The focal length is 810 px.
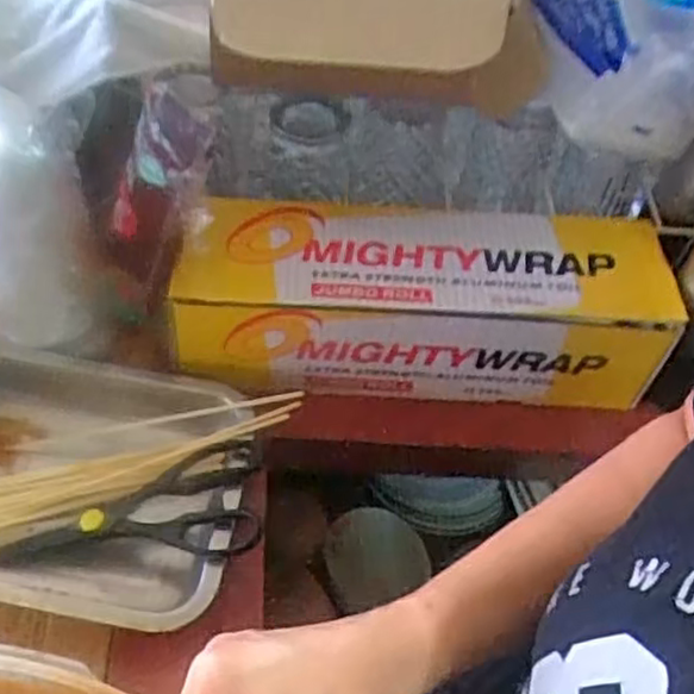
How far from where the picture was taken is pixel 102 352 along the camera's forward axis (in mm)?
604

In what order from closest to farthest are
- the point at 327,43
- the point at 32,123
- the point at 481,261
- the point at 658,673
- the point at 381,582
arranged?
the point at 658,673 → the point at 32,123 → the point at 481,261 → the point at 327,43 → the point at 381,582

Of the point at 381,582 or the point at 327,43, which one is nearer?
the point at 327,43

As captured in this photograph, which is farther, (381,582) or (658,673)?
(381,582)

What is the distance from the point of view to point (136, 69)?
1.950 feet

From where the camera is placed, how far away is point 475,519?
48.77 inches

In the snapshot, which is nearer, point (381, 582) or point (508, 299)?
point (508, 299)

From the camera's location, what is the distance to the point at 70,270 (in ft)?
1.775

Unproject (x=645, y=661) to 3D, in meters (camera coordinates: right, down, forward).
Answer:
(0.085, 0.090, 0.239)

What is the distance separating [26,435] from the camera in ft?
1.951

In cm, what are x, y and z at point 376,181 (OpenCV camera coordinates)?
(2.2, -13.0, 64.5)

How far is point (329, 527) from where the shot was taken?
3.815 feet

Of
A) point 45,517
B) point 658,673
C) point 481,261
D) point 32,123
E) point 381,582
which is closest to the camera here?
point 658,673

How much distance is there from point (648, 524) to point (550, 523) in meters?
0.111

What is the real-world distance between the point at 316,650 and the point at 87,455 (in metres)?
0.342

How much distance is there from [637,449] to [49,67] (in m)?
0.474

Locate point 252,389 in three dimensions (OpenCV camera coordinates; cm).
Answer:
(-7.6, 3.5, 64.4)

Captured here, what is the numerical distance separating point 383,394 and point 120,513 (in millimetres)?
227

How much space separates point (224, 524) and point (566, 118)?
37.0 cm

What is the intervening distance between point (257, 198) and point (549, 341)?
242mm

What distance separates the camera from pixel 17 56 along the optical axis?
1.849 feet

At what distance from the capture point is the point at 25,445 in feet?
1.942

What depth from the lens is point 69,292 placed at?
1.817 feet
